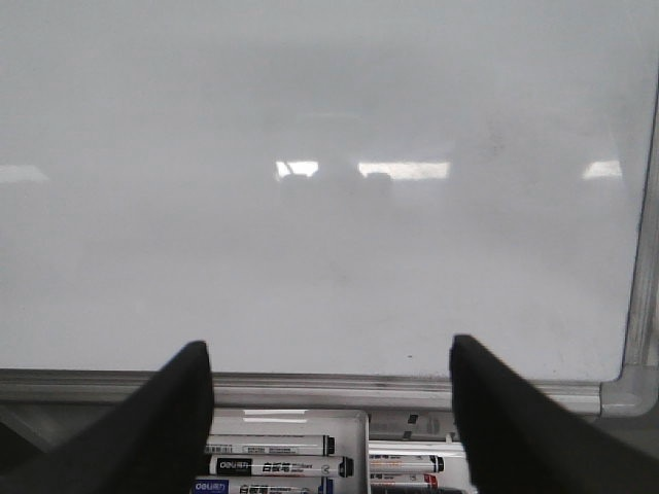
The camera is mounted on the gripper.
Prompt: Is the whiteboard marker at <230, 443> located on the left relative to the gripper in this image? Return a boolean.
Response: True

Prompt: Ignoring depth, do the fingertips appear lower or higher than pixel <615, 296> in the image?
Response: Lower

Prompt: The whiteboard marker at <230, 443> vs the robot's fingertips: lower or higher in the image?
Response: Lower

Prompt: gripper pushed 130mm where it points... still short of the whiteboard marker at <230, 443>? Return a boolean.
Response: True

